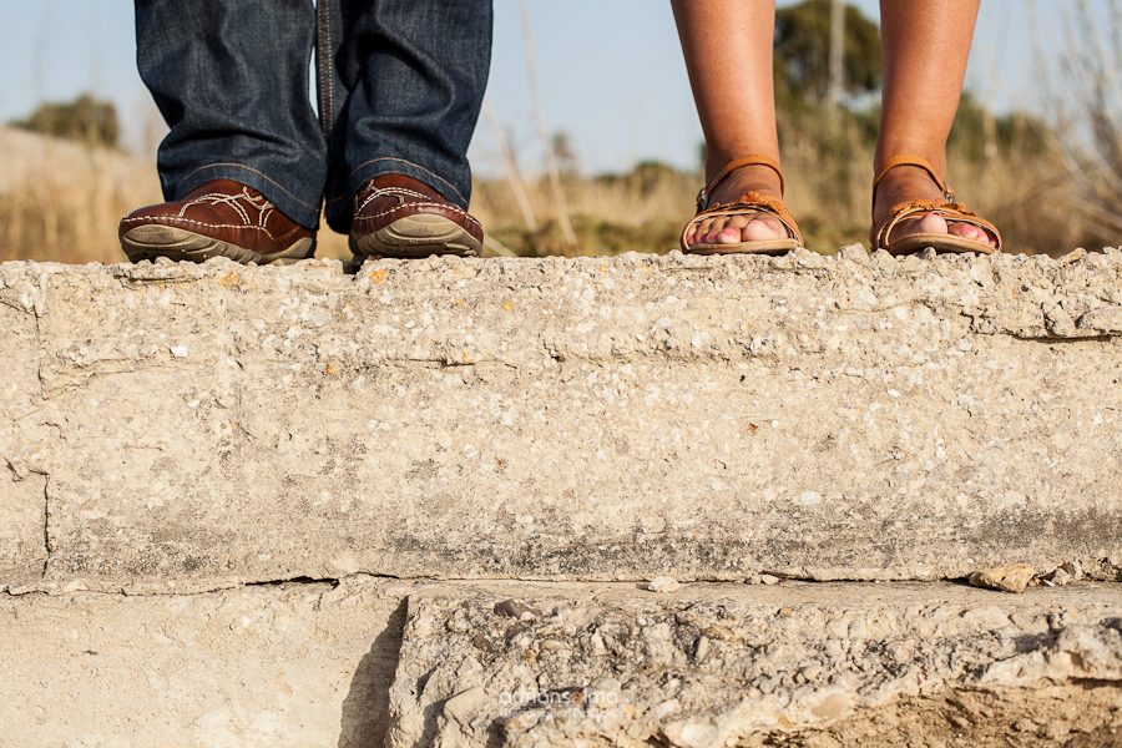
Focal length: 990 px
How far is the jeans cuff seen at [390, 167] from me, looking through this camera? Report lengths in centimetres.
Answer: That's 88.4 cm.
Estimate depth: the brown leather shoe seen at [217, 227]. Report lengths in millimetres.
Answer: Roughly 830 mm from the viewpoint.
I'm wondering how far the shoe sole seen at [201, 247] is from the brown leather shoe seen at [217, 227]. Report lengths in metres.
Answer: roughly 0.026 m
